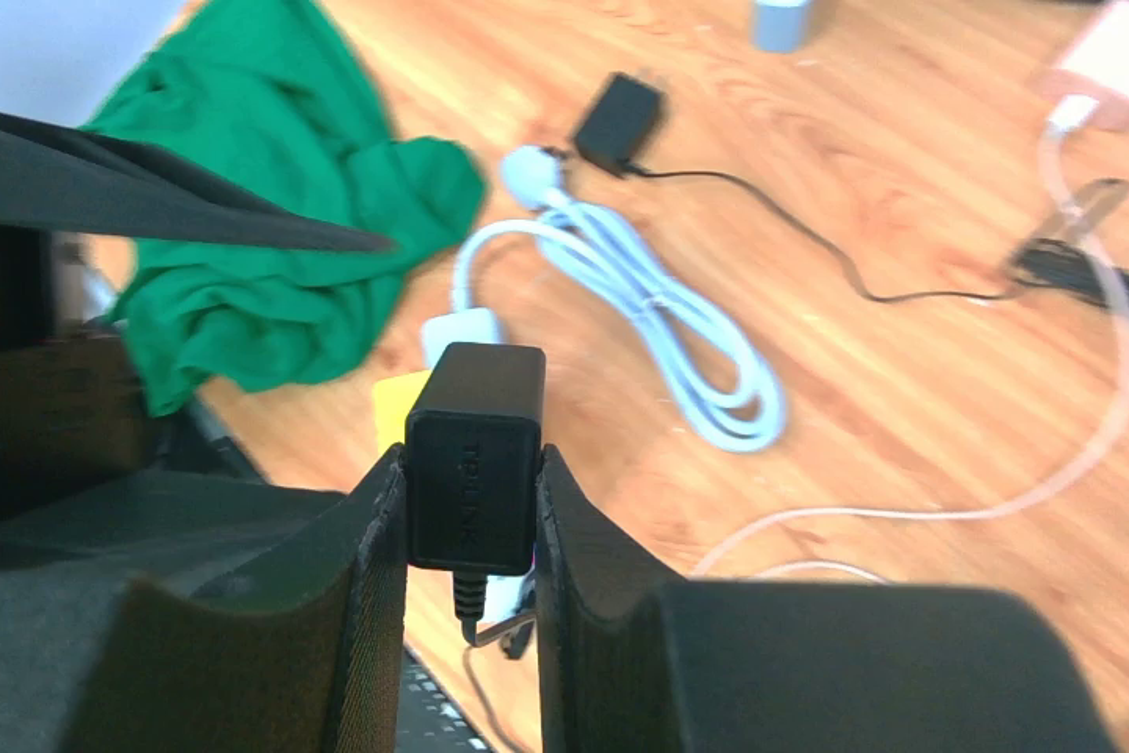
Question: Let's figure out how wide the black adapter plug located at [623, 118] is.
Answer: 0.037 m

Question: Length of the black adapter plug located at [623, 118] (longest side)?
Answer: 0.054 m

